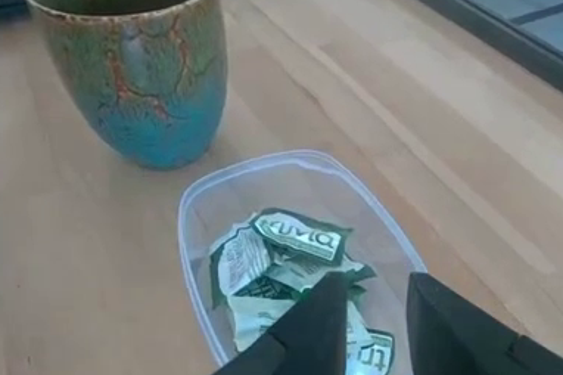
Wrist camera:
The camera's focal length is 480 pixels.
Prompt: Must the jaws be moved left so they line up with the mug at pixel <130, 53>?
Response: yep

Prompt: Measured only along the gripper's pointing direction, how far away from the fingertips is the mug at pixel <130, 53>? [m] Number only.
Response: 0.156

Prompt: How far up or down in the gripper frame must the TCP shift to be aligned with the mug at pixel <130, 53>? [m] Number only. Use signs: + is down.
Response: -0.051

